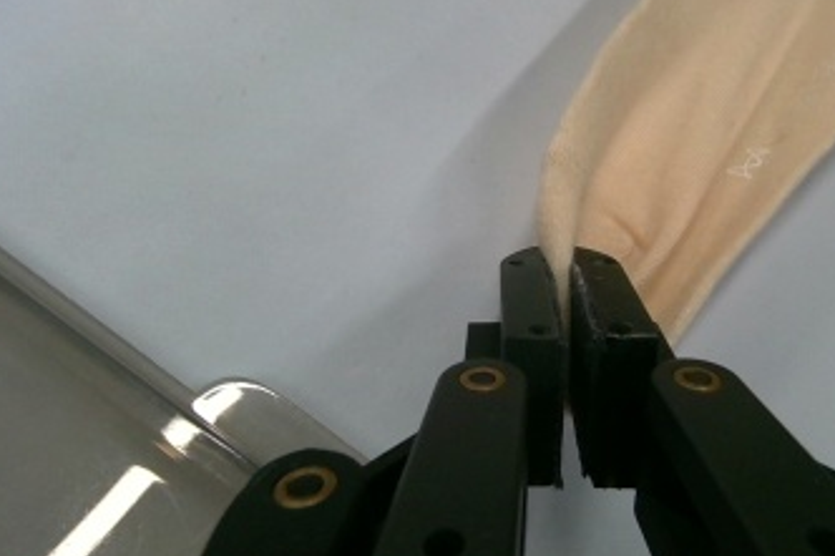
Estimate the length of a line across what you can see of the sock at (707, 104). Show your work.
Physical size ≈ 5.7 cm
Endpoints: (625, 21), (791, 189)
Apparent size = √((791 - 625)² + (189 - 21)²) = 236 px
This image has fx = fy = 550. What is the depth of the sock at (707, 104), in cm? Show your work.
Distance = focal length · physical size / apparent size = 550 · 5.7 / 236 = 13.3 cm
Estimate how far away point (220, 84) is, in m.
0.115
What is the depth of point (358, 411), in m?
0.098
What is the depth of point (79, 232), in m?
0.098
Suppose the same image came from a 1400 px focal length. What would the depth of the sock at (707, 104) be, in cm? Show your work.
Distance = focal length · physical size / apparent size = 1400 · 5.7 / 236 = 33.8 cm
